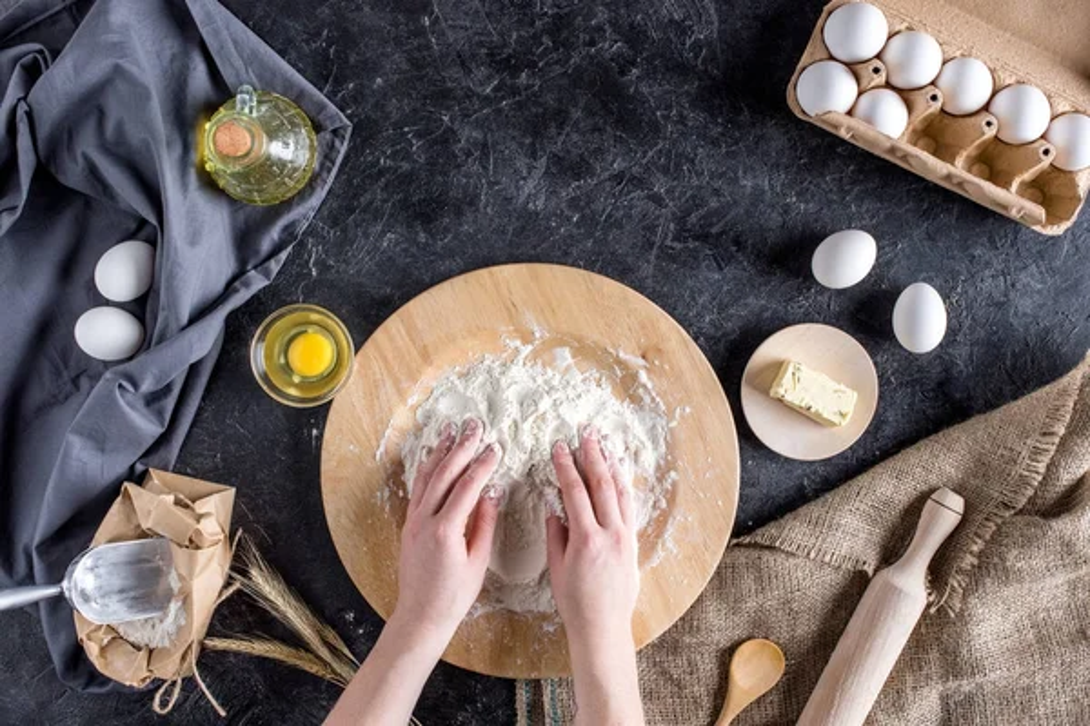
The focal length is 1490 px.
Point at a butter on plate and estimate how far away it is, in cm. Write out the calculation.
Position in the image: (814, 394)
Edges: (776, 376), (851, 412)
Size in pixels = sqrt((851 - 776)^2 + (412 - 376)^2) = 83 px
Physical size: about 7.0 cm
Distance from the camera = focal length * physical size / size in pixels = 1490 * 7.0 / 83 = 125.7 cm
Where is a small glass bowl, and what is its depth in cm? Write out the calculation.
Position in the image: (277, 356)
Edges: (287, 305), (313, 405)
Size in pixels = sqrt((313 - 287)^2 + (405 - 305)^2) = 103 px
Physical size: about 8.8 cm
Distance from the camera = focal length * physical size / size in pixels = 1490 * 8.8 / 103 = 127.3 cm
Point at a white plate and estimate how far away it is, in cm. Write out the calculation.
Position in the image: (816, 358)
Edges: (771, 447), (845, 333)
Size in pixels = sqrt((845 - 771)^2 + (447 - 333)^2) = 136 px
Physical size: about 11.8 cm
Distance from the camera = focal length * physical size / size in pixels = 1490 * 11.8 / 136 = 129.3 cm
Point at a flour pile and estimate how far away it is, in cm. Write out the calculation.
Position in the image: (527, 452)
Edges: (487, 607), (569, 353)
Size in pixels = sqrt((569 - 487)^2 + (607 - 353)^2) = 267 px
Physical size: about 22.4 cm
Distance from the camera = focal length * physical size / size in pixels = 1490 * 22.4 / 267 = 125.0 cm
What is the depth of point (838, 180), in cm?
130.2
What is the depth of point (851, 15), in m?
1.22
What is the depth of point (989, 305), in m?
1.31
